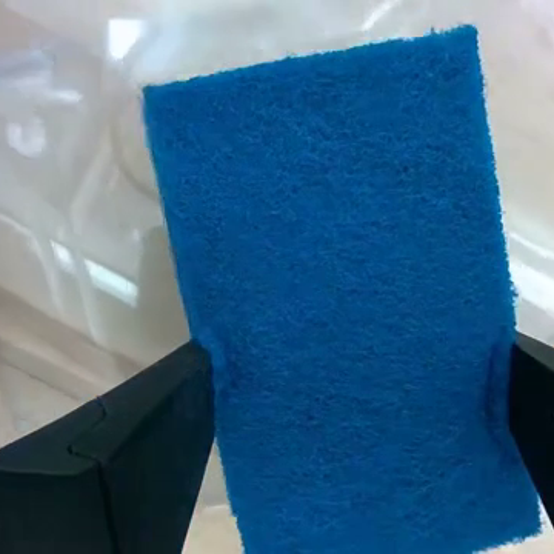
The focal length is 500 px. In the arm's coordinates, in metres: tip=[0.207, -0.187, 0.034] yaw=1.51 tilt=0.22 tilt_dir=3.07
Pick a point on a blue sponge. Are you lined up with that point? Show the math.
Blue sponge: pixel (348, 277)
Spot straight below the gripper: (370, 357)
Offset right in the image ≈ -0.006 m
Offset up in the image ≈ 0.020 m
Image right, in the arm's axes = (cos(yaw), sin(yaw)) = (cos(1.51), sin(1.51)) = (0.061, 0.998)
Image up, in the arm's axes = (-sin(yaw), cos(yaw)) = (-0.998, 0.061)
Move = offset right * image right + offset up * image up = -0.006 * (0.061, 0.998) + 0.020 * (-0.998, 0.061) = (-0.020, -0.005) m
Goal = tip + move = (0.207, -0.187) + (-0.020, -0.005) = (0.187, -0.192) m
Distance to move = sqrt((-0.020)^2 + (-0.005)^2) = 0.021 m
Lined up (within 0.02 m)? 0.021 >= 0.02, so no
